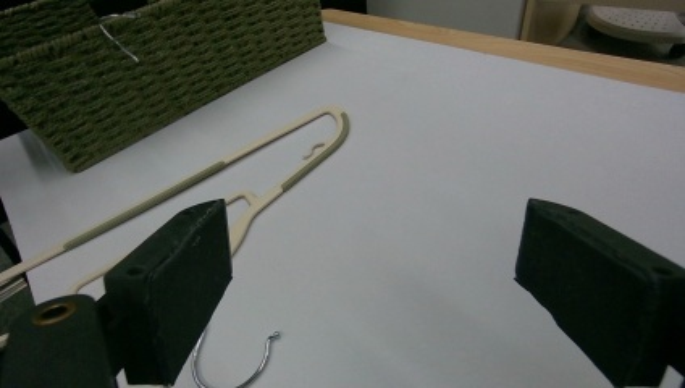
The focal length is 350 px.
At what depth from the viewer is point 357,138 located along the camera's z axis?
34.1 centimetres

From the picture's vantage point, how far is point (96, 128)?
14.51 inches

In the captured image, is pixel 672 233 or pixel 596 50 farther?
pixel 596 50

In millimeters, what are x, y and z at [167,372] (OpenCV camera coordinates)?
(-33, 34, 67)

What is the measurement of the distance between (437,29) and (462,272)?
0.443 metres

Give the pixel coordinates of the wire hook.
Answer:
(265, 358)

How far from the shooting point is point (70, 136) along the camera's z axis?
357mm

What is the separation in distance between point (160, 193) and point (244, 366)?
7.41 inches

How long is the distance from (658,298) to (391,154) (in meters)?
0.259

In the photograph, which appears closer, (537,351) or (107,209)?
(537,351)

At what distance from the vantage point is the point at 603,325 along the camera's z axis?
7.2 centimetres

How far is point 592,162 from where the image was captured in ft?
0.885

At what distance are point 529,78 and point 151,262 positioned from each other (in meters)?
0.405

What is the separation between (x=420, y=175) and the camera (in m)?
0.290

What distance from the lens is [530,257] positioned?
0.093 metres

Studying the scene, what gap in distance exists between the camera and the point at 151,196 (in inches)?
12.83

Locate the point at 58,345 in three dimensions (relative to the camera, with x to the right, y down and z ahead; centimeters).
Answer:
(-4.2, 2.3, 5.2)

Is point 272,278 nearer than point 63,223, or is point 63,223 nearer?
point 272,278
